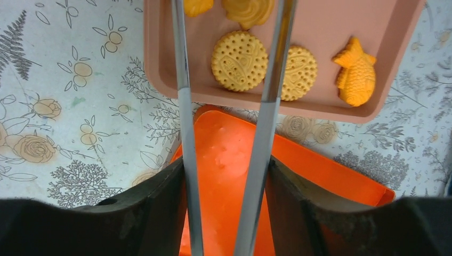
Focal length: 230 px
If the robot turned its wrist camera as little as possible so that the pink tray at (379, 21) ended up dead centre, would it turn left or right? Right.
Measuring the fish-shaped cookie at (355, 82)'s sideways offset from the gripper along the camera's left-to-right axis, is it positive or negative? Positive.
